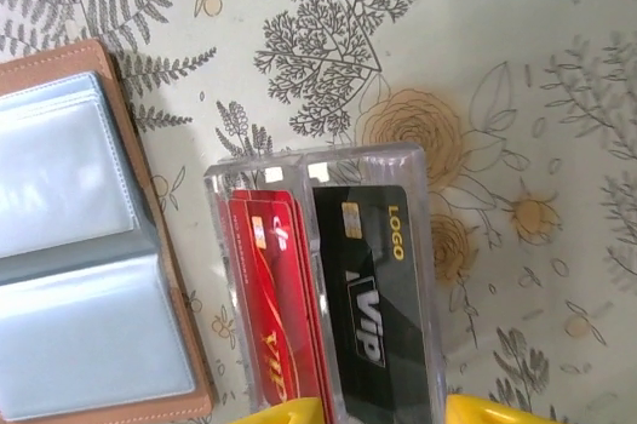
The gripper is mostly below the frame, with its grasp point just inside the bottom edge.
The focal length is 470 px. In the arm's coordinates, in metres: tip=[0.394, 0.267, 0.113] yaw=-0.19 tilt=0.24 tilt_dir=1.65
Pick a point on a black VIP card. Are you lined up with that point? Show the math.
Black VIP card: at (369, 299)
Spot straight below the gripper: (393, 326)
Gap right in the image ~ -0.007 m
Gap up in the image ~ 0.005 m
Image right, in the arm's axes = (cos(yaw), sin(yaw)) = (cos(-0.19), sin(-0.19)) = (0.982, -0.189)
Image up, in the arm's axes = (-sin(yaw), cos(yaw)) = (0.189, 0.982)
Move = gap right * image right + gap up * image up = -0.007 * (0.982, -0.189) + 0.005 * (0.189, 0.982) = (-0.006, 0.006) m
New position = tip + move = (0.394, 0.267) + (-0.006, 0.006) = (0.388, 0.273) m
Length of the move = sqrt((-0.006)**2 + 0.006**2) = 0.008 m
Lined up (within 0.02 m)? 0.008 < 0.02, so yes
